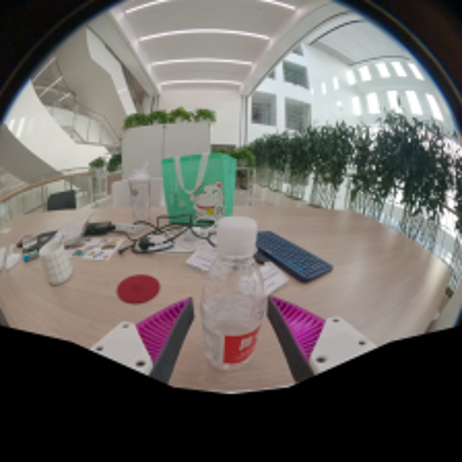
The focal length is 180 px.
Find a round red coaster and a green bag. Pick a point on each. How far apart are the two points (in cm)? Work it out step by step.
Round red coaster: at (141, 287), depth: about 29.3 cm
Green bag: at (199, 186), depth: about 58.6 cm
Gap across the image: about 25.9 cm
Depth gap = 58.6 - 29.3 = 29.3 cm
Distance = sqrt(gap across the image^2 + depth gap^2) = sqrt(25.9^2 + 29.3^2) = 39.1 cm
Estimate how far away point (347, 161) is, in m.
2.12
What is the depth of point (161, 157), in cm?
263.3
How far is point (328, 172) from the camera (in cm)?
244.0
